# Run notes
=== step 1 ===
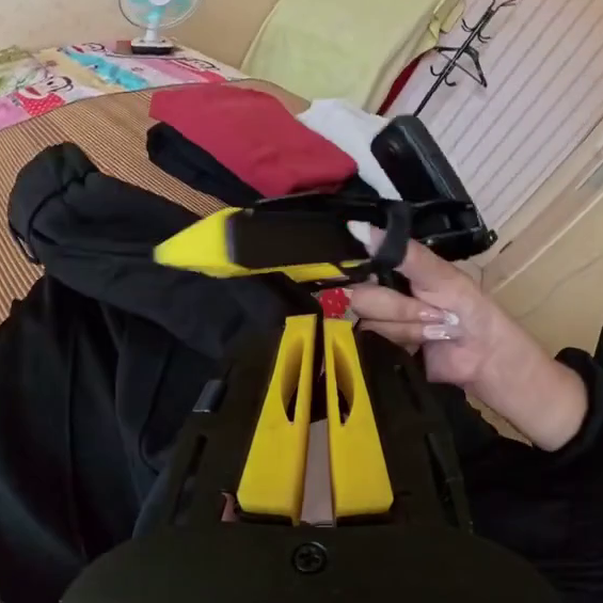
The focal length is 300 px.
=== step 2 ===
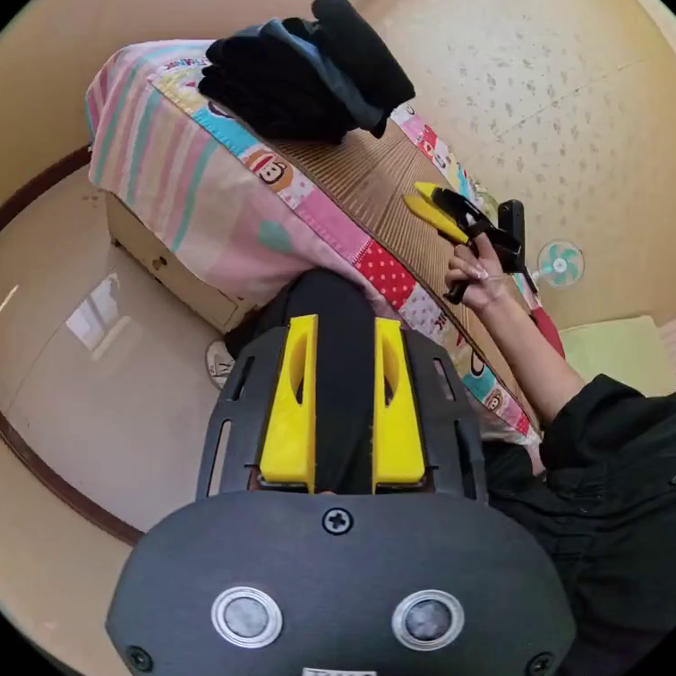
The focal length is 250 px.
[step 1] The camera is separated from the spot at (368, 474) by 63 mm.
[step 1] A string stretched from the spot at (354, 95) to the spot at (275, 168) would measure 1432 mm.
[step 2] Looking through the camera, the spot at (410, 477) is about 62 mm away.
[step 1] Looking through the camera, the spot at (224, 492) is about 60 mm away.
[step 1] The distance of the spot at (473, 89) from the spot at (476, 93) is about 34 mm.
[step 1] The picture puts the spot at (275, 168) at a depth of 438 mm.
